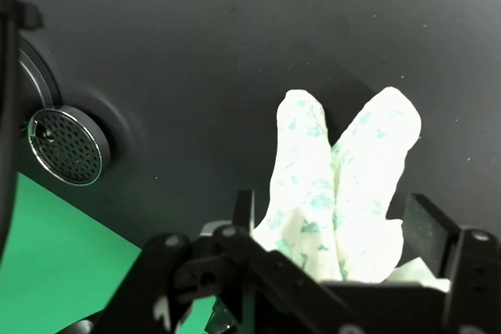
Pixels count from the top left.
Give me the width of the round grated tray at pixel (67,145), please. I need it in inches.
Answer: About 3.6 inches.
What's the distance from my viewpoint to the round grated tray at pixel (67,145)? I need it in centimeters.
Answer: About 36.9 centimeters.
